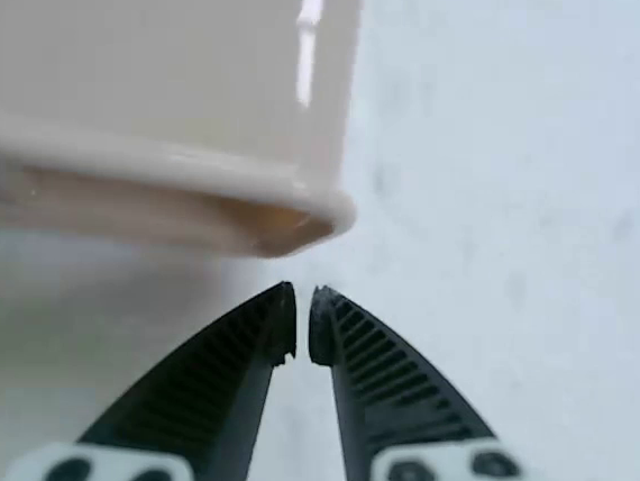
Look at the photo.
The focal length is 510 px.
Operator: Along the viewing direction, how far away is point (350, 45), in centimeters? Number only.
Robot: 19.8
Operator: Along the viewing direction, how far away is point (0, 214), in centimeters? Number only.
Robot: 14.5
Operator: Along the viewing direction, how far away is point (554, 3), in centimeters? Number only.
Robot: 24.2
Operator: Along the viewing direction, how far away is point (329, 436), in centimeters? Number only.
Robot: 16.7
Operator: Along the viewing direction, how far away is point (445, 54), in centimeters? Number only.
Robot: 21.8
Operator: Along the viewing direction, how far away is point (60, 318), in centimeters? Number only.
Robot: 14.7
